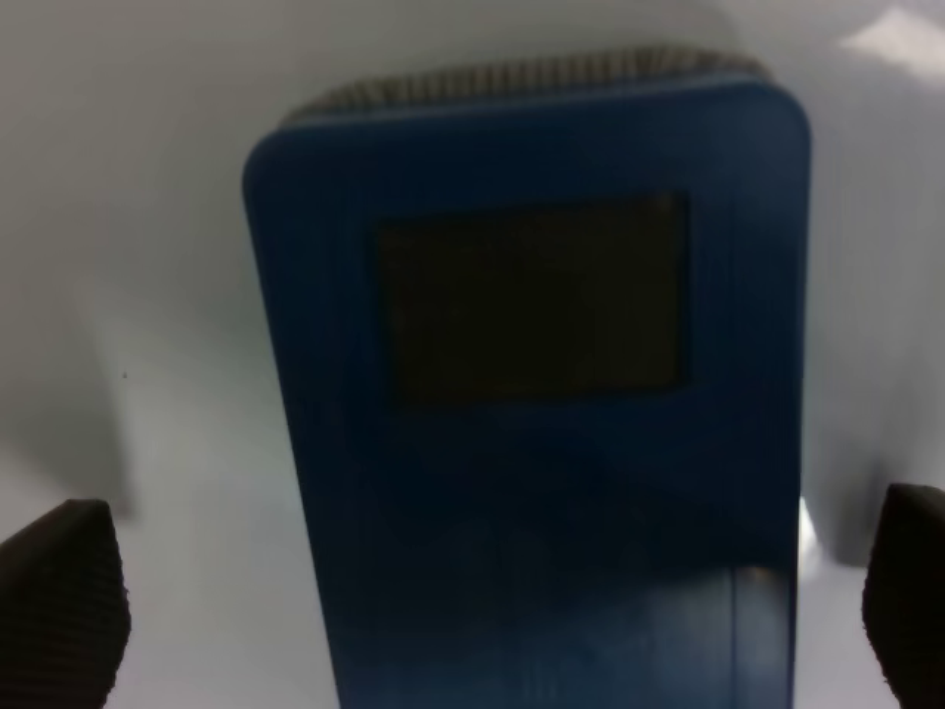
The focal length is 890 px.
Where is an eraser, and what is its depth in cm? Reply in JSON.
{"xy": [532, 415], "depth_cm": 9.5}
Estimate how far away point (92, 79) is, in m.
0.112
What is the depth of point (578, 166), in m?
0.086
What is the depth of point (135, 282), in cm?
12.0
